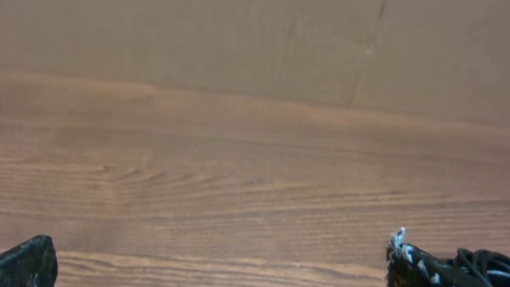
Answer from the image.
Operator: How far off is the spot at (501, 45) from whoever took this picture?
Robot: Estimated at 65.6 centimeters.
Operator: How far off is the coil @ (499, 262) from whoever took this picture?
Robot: Estimated at 32.7 centimeters.
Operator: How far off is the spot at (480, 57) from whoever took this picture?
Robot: Estimated at 66.3 centimeters.
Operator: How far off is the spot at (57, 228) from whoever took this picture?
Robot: Estimated at 29.3 centimeters.
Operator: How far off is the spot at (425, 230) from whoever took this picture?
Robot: Estimated at 39.5 centimeters.
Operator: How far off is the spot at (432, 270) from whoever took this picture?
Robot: Estimated at 8.1 centimeters.
